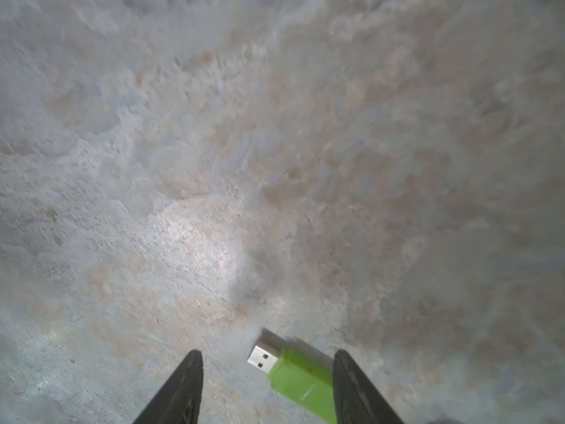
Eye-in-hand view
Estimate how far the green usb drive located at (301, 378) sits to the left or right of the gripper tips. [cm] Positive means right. +1.5
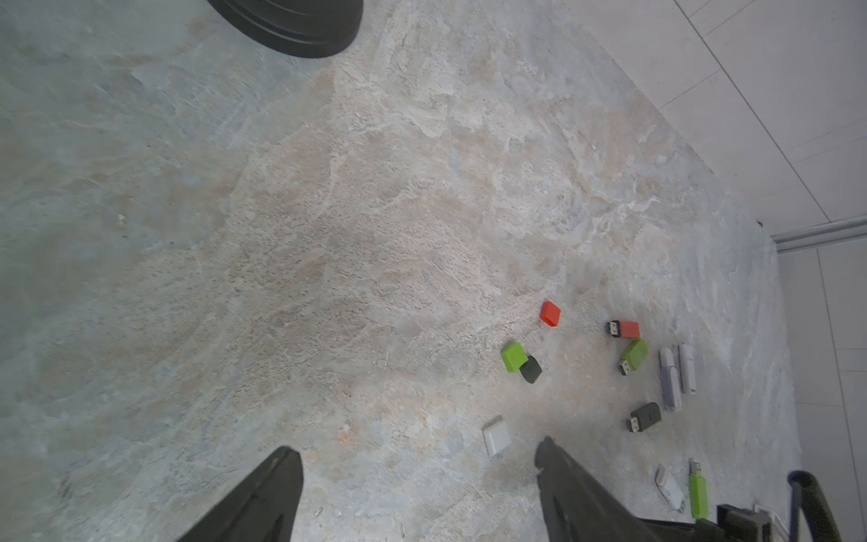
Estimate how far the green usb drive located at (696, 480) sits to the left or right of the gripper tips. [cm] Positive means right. +30.7
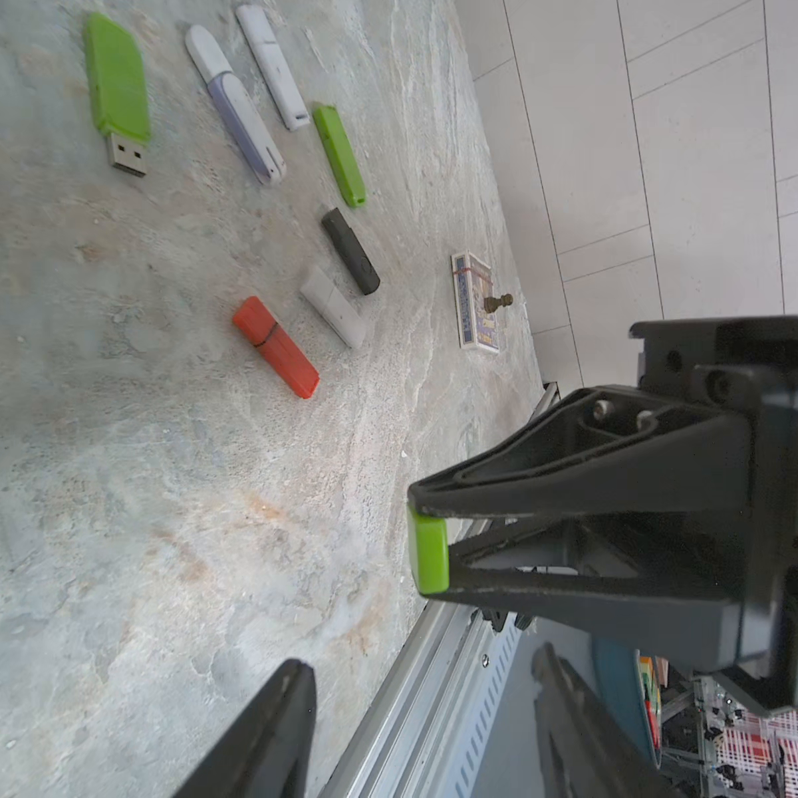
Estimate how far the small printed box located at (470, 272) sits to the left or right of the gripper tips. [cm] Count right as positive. +3.9
